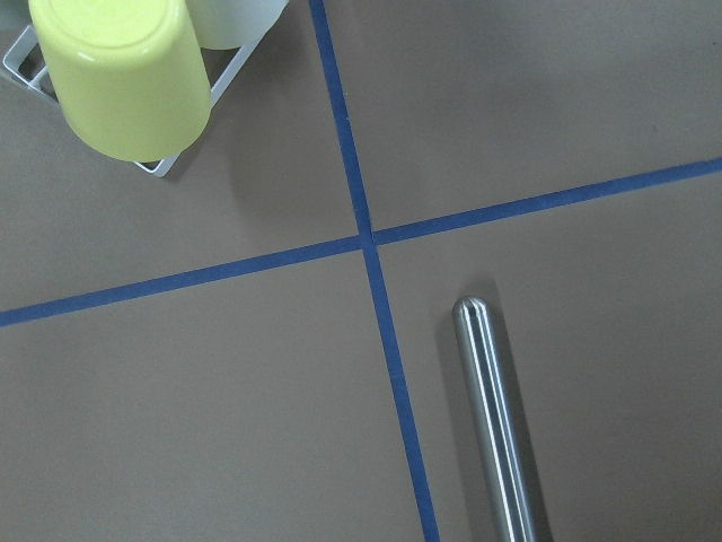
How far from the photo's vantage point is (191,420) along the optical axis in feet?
1.151

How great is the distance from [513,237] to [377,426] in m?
0.155

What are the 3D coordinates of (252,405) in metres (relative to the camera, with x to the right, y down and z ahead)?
(-0.073, 0.088, 0.350)

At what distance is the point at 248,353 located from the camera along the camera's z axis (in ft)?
1.154

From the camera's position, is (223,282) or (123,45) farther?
(223,282)

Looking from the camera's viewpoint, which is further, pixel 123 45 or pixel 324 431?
pixel 324 431

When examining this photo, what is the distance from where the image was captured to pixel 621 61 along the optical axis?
0.353 meters

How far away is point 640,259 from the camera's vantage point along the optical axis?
0.348m

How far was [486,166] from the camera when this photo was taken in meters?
0.353

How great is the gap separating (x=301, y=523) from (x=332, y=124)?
0.267m

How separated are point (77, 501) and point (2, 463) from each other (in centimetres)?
5.8

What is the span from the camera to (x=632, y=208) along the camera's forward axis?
350 mm

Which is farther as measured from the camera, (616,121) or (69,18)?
(616,121)

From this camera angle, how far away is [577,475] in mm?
345

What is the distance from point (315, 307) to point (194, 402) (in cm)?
10.3

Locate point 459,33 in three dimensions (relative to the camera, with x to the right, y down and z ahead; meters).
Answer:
(0.067, -0.163, 0.356)

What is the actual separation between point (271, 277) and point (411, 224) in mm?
101

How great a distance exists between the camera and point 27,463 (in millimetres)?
352

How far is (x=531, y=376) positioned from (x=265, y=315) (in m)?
0.182

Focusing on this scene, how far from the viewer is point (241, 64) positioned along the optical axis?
35.5 centimetres

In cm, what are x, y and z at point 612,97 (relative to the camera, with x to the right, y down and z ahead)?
(16.8, -11.9, 35.2)
